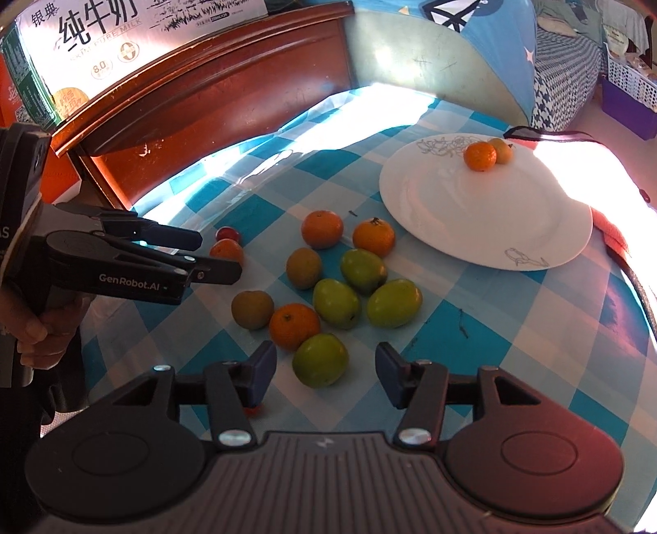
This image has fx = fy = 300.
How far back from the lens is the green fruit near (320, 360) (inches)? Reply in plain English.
The camera is 6.4 in from the green fruit near (320, 360).
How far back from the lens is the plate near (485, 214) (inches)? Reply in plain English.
The camera is 8.9 in from the plate near (485, 214).
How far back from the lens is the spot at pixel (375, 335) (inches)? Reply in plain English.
The camera is 7.4 in from the spot at pixel (375, 335).
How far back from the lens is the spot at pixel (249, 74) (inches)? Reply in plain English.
The camera is 13.9 in from the spot at pixel (249, 74).
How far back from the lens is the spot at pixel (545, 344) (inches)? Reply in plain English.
The camera is 6.1 in from the spot at pixel (545, 344).
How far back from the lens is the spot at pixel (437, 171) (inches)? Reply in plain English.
The camera is 10.7 in from the spot at pixel (437, 171).
